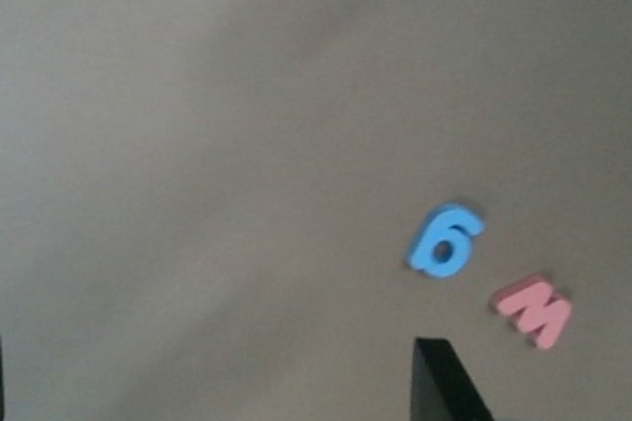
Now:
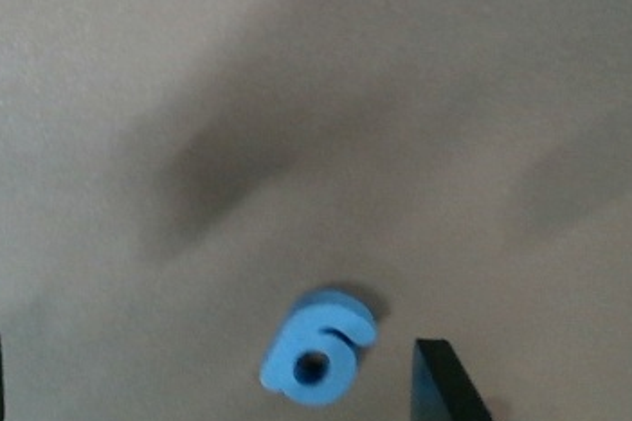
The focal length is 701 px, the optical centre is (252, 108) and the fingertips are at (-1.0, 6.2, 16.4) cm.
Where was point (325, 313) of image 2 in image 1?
[453, 216]
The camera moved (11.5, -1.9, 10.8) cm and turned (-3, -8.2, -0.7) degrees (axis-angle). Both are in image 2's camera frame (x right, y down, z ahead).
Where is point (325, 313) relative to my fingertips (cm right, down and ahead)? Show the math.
Same point in image 1: (453, 216)
Lens distortion: small
With the camera's turn undone = (453, 216) rotated by (3, 8.2, 0.7) degrees = (564, 187)
Shift in x = 564 - 325 = 239 px
Pixels from centre = 564 - 252 = 312 px
Depth = (focal length * move right - pixels from centre * move ahead) / shift = (701 * 11.5 - 312 * 10.8) / 239 = (8061.5 - 3369.6) / 239 = 4691.9 / 239 = 19.6 cm
Right of the camera = (x - centre x) * depth / focal length = (325 - 252) * 19.6 / 701 = 2.0 cm
Down from the camera = (y - centre y) * depth / focal length = (313 - 108) * 19.6 / 701 = 5.7 cm
Offset = (right, down, depth) - fingertips = (2.0, 5.7, 19.6) - (-1.0, 6.2, 16.4) = (3.0, -0.5, 3.2) cm
Would closing now pinch that exact spot? no
